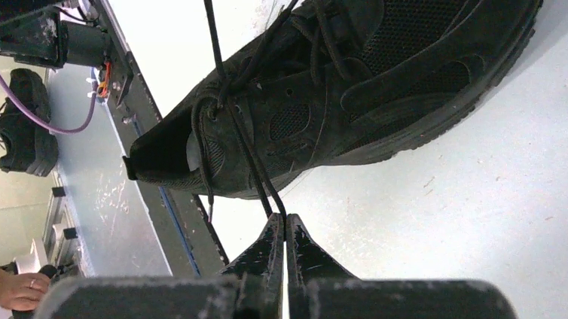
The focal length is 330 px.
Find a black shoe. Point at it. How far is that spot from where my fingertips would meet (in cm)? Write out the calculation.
Where the fingertips would meet: at (285, 220), depth ≈ 14.9 cm
Black shoe: at (371, 71), depth ≈ 15.8 cm
Forward = object depth - fingertip depth = 15.8 - 14.9 = 0.9 cm
Right of the fingertips ≈ 4.2 cm
Down from the fingertips ≈ -7.1 cm
Straight-line distance = sqrt(forward^2 + right^2 + down^2) = sqrt(0.9^2 + 4.2^2 + (-7.1)^2) = 8.3 cm
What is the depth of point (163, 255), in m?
0.47
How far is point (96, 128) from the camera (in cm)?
60.9
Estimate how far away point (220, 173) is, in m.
0.23
